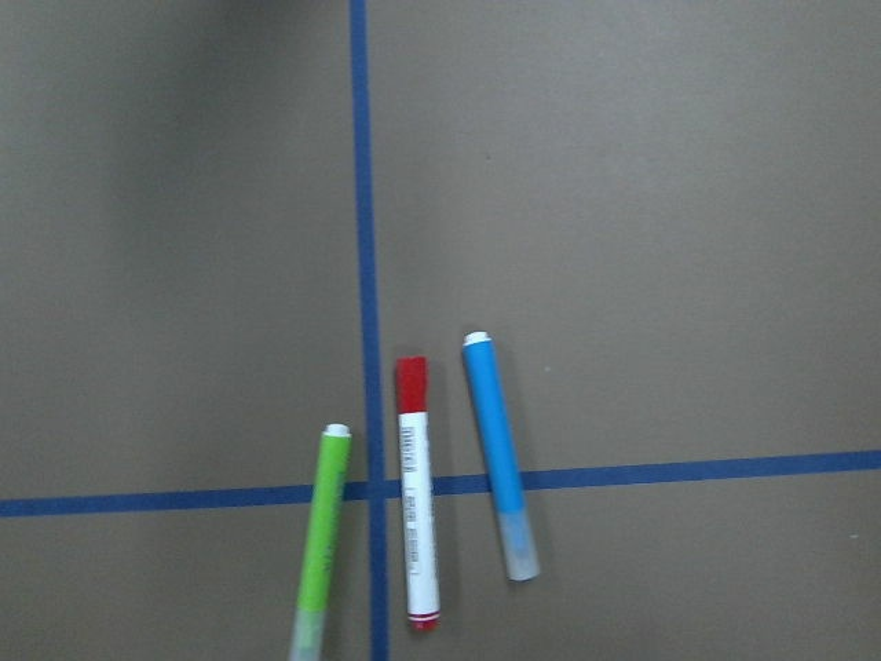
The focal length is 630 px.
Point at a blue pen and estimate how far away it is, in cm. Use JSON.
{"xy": [521, 561], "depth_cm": 33.5}
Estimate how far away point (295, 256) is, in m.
0.375
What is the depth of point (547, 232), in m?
0.365
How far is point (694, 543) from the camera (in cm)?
33.9
